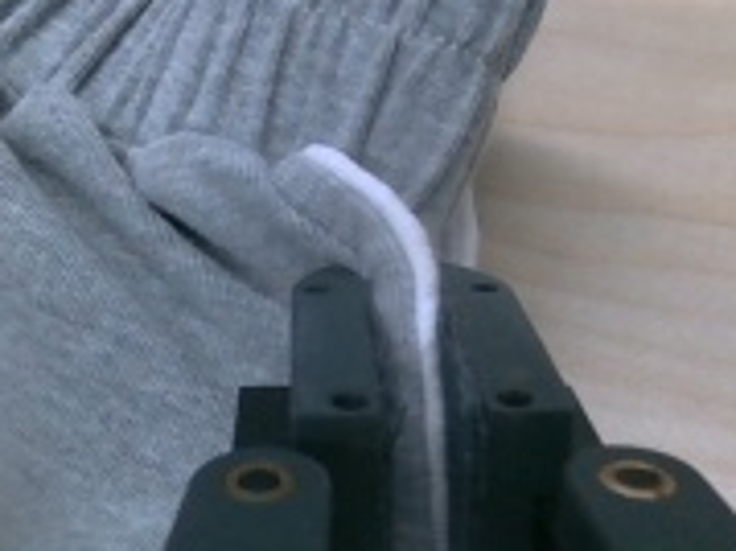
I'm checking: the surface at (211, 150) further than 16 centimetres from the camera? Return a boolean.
False
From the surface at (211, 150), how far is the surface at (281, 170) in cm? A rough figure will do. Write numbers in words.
One centimetre.
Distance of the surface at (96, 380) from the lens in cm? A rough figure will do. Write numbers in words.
Eleven centimetres.
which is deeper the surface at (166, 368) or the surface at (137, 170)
The surface at (137, 170).
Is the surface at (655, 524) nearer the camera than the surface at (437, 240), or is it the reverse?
The surface at (655, 524).
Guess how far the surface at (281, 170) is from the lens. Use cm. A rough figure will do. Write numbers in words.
Twelve centimetres.
